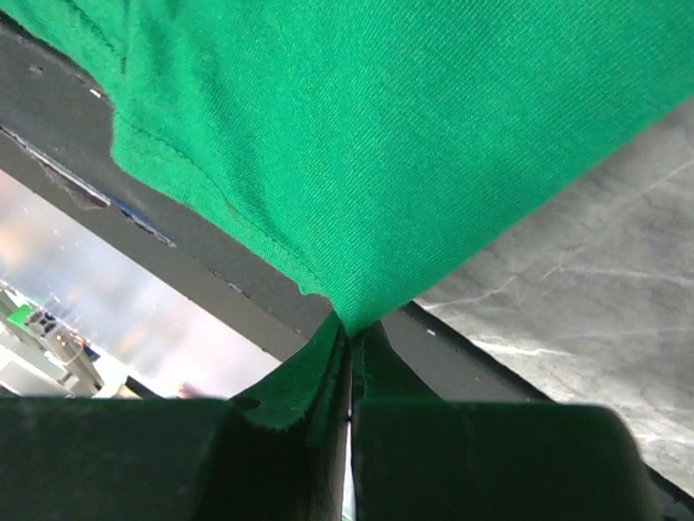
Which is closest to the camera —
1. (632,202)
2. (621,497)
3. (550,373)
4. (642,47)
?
(621,497)

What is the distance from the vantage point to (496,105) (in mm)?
85

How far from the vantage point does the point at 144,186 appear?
0.194 meters

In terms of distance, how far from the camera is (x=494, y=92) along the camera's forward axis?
3.29 inches

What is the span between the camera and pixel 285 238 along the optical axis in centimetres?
12.8

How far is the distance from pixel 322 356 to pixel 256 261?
100 millimetres

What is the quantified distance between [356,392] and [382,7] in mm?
66

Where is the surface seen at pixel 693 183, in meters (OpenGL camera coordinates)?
(0.063, 0.014, -0.083)

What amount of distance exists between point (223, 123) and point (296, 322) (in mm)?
114

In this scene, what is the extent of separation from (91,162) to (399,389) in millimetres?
177

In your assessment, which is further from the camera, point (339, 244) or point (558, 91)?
point (339, 244)

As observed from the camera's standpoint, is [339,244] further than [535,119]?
Yes

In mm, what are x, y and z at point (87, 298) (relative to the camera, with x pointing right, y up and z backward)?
(-215, -31, -406)

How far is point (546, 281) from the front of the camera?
0.396ft

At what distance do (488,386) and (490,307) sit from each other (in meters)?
0.047

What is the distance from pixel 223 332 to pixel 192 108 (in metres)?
0.181

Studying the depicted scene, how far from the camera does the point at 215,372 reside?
36.8cm

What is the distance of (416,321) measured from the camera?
0.167m

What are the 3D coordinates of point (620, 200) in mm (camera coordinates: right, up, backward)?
(56, 12, -93)

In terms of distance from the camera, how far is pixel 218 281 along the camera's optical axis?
0.726 feet

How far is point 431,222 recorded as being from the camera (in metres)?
0.102

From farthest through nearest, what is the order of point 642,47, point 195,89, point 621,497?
point 195,89, point 642,47, point 621,497

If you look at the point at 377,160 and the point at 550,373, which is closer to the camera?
the point at 377,160
